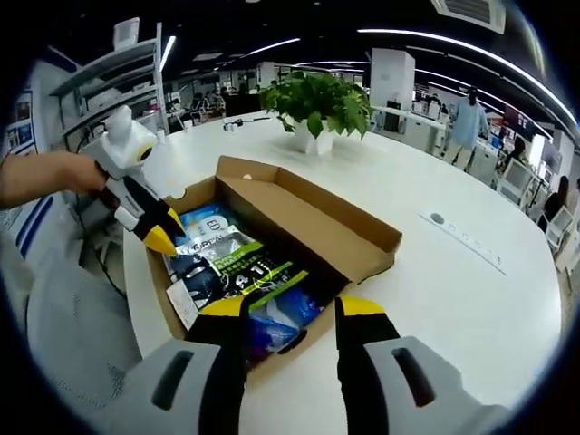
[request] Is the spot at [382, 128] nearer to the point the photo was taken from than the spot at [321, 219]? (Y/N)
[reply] N
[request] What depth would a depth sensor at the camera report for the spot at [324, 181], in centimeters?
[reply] 48.0 cm
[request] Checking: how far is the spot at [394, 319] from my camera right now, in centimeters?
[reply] 19.7 cm
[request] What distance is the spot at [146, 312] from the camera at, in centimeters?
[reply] 19.7 cm
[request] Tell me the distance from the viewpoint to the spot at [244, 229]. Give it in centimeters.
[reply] 28.3 cm
